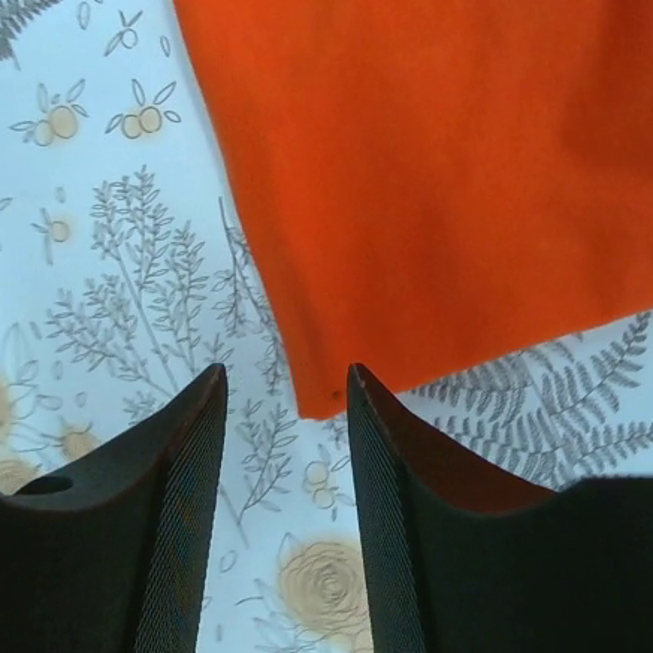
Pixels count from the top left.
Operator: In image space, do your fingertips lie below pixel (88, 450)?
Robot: no
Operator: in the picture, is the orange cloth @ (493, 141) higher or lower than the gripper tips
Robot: higher
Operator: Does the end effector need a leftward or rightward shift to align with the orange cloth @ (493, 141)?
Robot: right
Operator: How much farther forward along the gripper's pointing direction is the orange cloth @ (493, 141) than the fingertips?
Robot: 0.077 m
